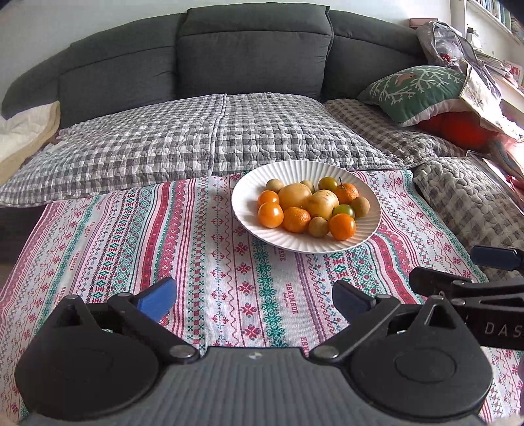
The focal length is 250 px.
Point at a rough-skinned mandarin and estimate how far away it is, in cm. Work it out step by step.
Pixel: (296, 219)
Endpoints: (283, 218), (309, 222)
Size in pixels = sqrt((309 - 283)^2 + (222 - 218)^2) = 26 px
True size: about 3.4 cm
Distance from the camera = focal length * true size / size in pixels = 250 * 3.4 / 26 = 32.7 cm
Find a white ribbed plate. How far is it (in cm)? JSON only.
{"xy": [366, 237], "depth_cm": 27.4}
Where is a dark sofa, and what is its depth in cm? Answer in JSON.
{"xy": [252, 52], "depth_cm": 73.6}
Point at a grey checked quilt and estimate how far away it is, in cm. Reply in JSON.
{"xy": [209, 144], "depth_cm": 44.5}
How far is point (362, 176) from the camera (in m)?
0.411
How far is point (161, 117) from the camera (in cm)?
61.8
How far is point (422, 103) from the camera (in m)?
0.446
